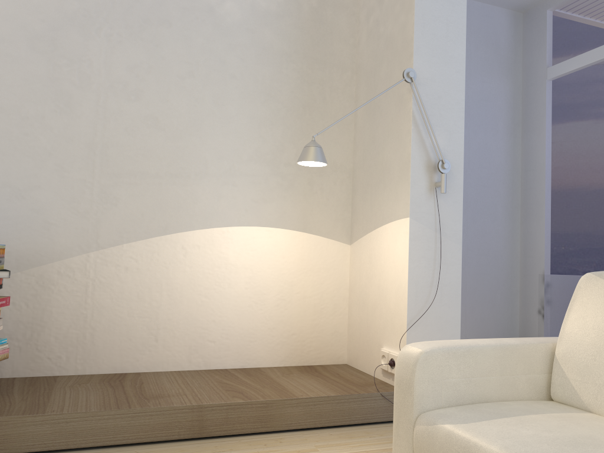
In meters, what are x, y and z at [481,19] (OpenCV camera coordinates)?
(1.87, -2.16, 5.46)

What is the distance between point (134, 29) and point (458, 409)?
265 cm

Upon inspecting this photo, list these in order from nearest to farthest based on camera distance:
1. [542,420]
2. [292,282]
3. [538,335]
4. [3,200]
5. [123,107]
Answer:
[542,420]
[3,200]
[123,107]
[292,282]
[538,335]

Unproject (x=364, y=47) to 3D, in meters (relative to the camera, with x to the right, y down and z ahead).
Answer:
(0.41, -1.18, 3.45)

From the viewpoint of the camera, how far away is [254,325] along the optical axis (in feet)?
10.6

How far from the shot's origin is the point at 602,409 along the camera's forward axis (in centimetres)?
166

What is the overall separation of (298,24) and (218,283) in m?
1.75

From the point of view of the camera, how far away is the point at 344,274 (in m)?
3.46

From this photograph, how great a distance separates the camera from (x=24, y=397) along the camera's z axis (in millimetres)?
2395

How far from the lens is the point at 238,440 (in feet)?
7.89

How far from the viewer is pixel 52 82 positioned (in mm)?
2879

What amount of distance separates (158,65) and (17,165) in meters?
0.96

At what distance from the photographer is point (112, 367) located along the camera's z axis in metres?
2.93

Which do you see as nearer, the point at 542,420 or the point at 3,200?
the point at 542,420

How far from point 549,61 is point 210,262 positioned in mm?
4221

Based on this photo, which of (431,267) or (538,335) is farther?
(538,335)

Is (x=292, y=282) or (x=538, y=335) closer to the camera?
(x=292, y=282)

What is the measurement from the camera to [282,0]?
3.39 metres

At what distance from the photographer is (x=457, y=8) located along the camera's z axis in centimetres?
301

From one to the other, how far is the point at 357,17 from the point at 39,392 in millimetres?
2961

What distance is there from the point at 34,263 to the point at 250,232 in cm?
121

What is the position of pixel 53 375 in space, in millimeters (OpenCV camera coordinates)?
(-1337, 803, 2819)

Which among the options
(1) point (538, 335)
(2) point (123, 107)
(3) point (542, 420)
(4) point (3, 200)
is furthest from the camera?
(1) point (538, 335)
